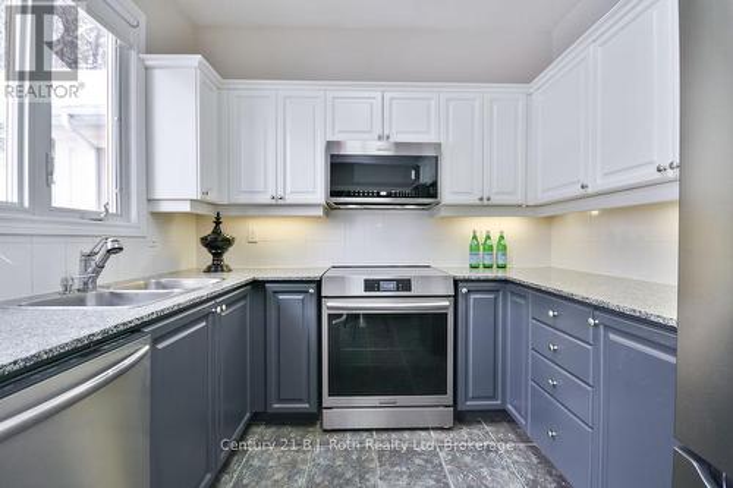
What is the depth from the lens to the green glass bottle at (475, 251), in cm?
274.8
